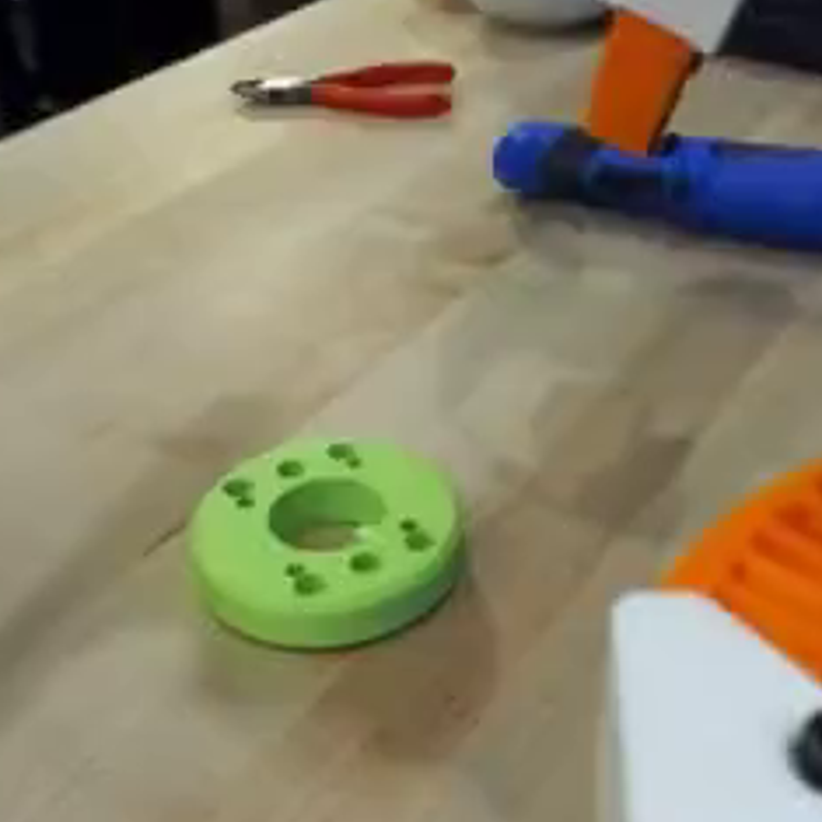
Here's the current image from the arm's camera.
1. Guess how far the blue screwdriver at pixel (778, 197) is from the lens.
Roughly 23.5 in from the viewpoint.
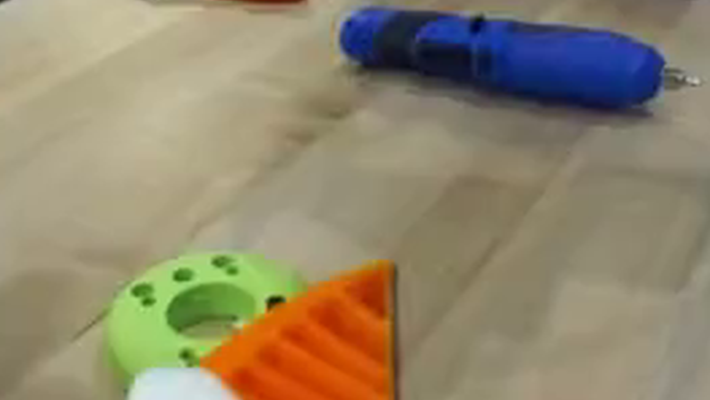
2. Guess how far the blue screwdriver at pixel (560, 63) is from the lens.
Roughly 23.5 in from the viewpoint.
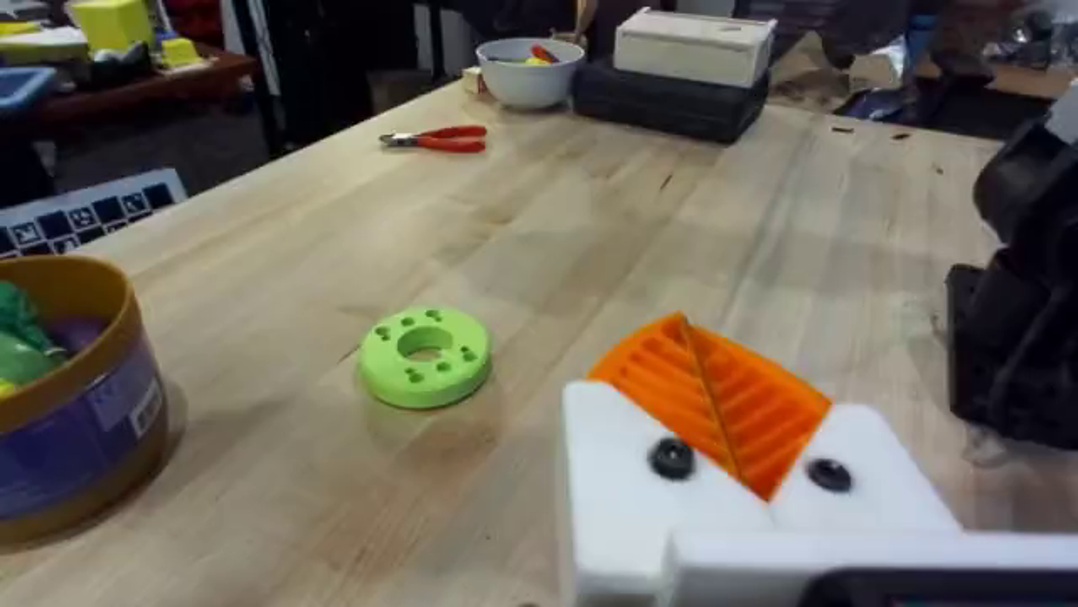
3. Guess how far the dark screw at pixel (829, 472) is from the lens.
Roughly 4.2 in from the viewpoint.
